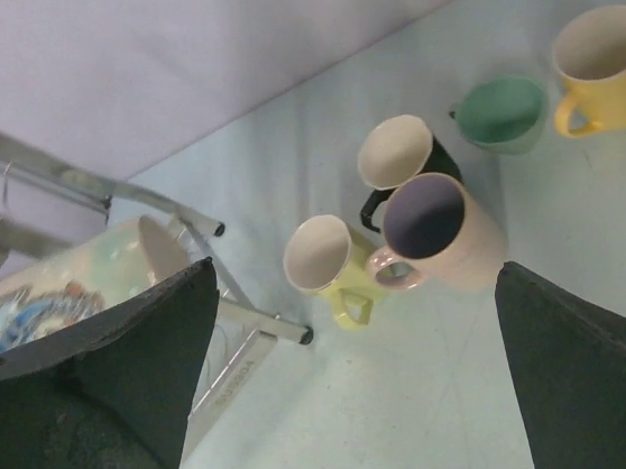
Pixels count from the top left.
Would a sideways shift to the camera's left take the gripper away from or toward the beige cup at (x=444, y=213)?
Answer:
away from
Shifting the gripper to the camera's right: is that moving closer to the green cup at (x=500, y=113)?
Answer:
yes
